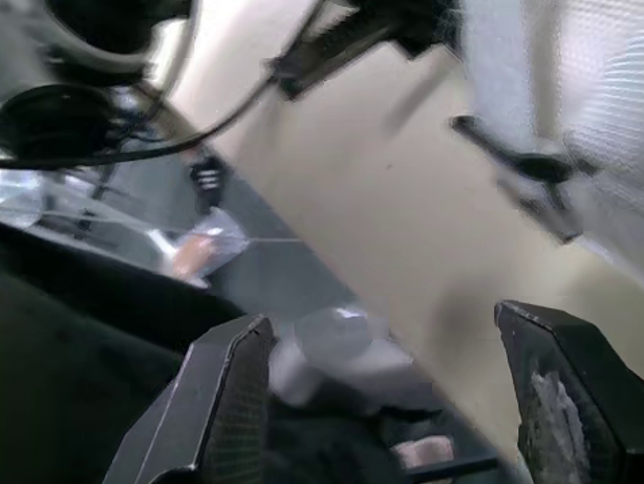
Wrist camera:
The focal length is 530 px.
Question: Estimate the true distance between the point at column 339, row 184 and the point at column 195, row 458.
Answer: About 19 centimetres apart.

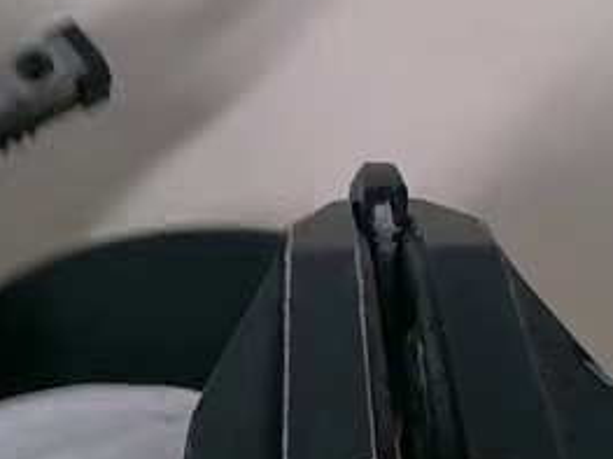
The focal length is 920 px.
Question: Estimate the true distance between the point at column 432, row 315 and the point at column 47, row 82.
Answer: About 10 centimetres apart.

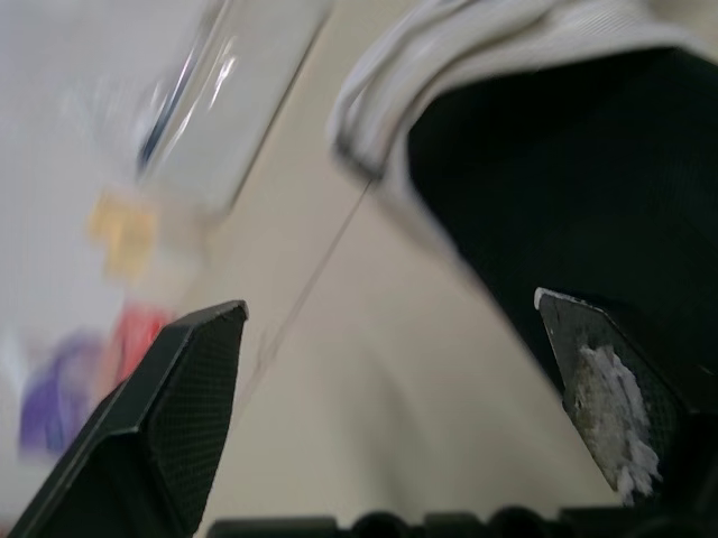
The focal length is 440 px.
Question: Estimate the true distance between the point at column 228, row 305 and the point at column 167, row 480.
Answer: About 4 centimetres apart.

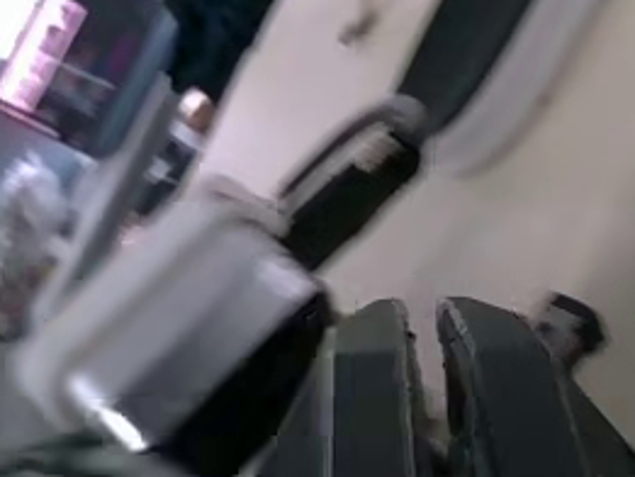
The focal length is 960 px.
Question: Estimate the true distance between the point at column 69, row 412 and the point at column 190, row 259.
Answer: About 3 centimetres apart.

